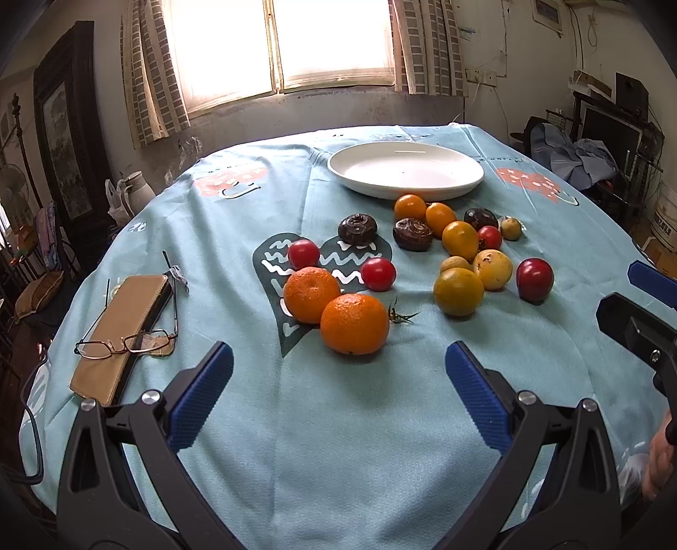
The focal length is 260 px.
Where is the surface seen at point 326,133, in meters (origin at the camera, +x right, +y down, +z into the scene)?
(-0.035, -0.403, 0.698)

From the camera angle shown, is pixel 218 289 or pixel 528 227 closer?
pixel 218 289

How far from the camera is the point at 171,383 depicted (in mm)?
70

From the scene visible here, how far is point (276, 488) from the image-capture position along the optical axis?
0.106m

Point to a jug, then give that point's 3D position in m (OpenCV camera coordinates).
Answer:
(138, 190), at (-0.810, -0.316, 0.783)

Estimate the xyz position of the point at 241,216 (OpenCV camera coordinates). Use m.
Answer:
(-0.136, -0.073, 0.340)

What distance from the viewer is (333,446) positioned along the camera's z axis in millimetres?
127

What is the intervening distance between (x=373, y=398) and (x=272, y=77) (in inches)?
49.01

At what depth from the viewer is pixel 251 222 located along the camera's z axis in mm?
326

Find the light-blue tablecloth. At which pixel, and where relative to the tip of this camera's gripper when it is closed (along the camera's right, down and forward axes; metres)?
[339, 424], offset (0.000, 0.060, 0.008)

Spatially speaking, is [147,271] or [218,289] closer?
[218,289]

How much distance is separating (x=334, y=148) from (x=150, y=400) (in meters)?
0.561

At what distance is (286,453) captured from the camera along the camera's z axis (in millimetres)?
124

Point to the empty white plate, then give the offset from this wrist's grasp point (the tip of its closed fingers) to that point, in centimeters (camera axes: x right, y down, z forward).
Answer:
(422, 190), offset (10.3, -13.0, 16.4)

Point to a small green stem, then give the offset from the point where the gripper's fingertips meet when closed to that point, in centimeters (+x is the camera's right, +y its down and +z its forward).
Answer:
(400,318), offset (4.8, 0.3, 6.2)

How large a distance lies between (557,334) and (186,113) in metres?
1.407

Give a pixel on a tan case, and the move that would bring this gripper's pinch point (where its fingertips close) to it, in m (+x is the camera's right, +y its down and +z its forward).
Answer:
(122, 329), offset (-0.216, 0.027, 0.058)

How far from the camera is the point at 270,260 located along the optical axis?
26.4cm

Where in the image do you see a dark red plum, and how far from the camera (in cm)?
(535, 278), 17.5 cm

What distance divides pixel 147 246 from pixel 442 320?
1.283 feet

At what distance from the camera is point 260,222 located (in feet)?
1.066

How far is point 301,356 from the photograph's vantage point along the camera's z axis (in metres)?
0.178

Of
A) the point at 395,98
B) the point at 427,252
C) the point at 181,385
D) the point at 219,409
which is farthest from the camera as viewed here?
the point at 395,98
